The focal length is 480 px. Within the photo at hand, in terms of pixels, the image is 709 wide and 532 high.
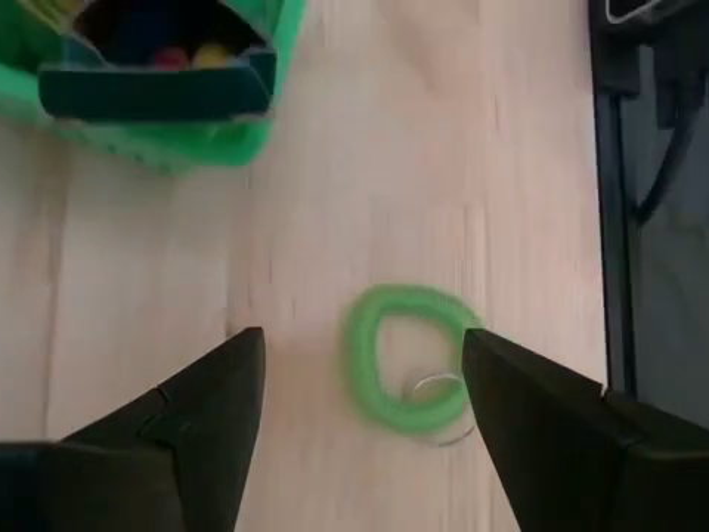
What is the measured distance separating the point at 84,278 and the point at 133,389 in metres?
0.03

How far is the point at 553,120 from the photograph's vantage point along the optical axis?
197 millimetres

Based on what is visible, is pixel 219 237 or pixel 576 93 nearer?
pixel 219 237

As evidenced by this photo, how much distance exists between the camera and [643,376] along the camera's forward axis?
0.20 m

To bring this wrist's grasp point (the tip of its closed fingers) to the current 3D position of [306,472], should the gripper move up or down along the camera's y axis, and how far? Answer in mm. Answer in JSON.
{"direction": "down", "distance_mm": 44}

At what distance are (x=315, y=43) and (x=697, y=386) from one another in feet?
0.69

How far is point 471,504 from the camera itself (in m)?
0.17

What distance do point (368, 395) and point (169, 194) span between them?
0.286 feet

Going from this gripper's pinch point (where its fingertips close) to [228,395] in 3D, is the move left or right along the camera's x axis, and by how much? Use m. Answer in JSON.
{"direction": "left", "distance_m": 0.024}

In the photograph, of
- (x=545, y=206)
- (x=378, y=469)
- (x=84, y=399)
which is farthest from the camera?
(x=545, y=206)

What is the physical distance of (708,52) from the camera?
18.1 centimetres

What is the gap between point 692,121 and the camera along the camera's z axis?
19.0 cm

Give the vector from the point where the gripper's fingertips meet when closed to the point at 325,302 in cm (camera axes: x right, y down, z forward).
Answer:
(-1.3, -0.8, 4.4)

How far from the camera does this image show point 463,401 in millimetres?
166

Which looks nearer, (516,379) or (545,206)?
(516,379)

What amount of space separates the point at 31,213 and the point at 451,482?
6.10 inches

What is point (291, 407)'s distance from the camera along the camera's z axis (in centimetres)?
14.6

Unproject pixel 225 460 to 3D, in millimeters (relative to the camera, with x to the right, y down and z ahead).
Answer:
(-21, 32, 77)

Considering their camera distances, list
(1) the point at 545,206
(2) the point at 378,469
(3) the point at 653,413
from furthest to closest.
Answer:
(1) the point at 545,206, (2) the point at 378,469, (3) the point at 653,413

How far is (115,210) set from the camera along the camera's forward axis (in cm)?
13.3

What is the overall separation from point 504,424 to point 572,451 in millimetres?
20

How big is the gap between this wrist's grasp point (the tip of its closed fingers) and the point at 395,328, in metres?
0.05

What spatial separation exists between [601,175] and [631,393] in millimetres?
89

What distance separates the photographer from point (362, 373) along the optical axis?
0.15 m

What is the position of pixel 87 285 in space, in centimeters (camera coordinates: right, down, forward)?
(-7.4, 0.6, 12.8)

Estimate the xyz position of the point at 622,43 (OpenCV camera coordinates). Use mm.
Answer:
(112, -93, 207)

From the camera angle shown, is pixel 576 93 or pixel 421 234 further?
pixel 576 93
